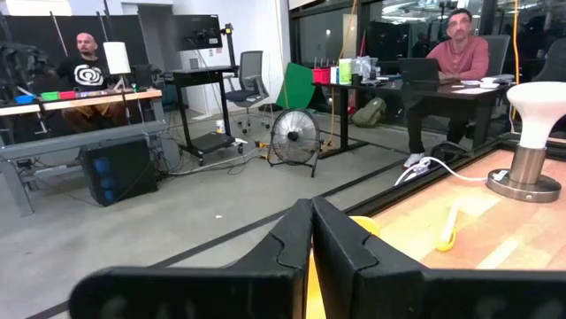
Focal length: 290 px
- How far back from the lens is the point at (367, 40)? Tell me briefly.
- Approximately 3.81 m.
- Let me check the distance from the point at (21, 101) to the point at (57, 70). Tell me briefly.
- That's roughly 0.40 m.
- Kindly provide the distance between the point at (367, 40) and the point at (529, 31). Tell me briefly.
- About 1.71 m apart.
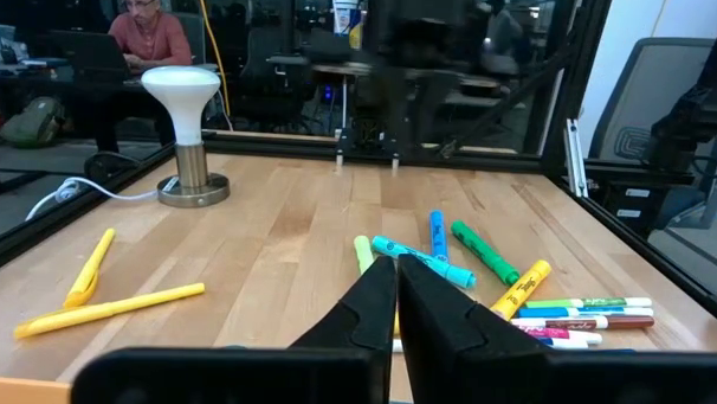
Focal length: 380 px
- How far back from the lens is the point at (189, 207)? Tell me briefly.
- Approximately 0.53 m.
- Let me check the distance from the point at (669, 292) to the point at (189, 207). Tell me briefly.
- That's roughly 0.60 m.
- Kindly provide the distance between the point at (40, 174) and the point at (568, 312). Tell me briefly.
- About 3.50 m apart.
